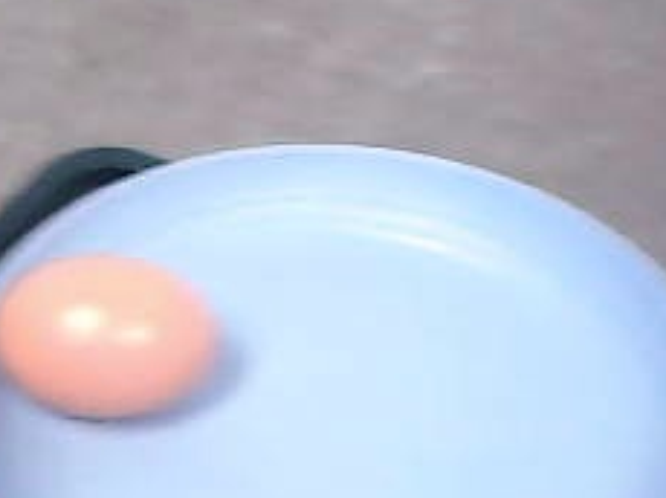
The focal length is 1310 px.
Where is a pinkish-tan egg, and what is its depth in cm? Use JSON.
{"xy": [105, 334], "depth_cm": 33.1}
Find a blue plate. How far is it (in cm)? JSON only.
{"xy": [458, 444], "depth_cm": 35.2}
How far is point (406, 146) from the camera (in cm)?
46.8
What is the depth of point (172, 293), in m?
0.342
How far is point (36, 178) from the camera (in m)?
0.433
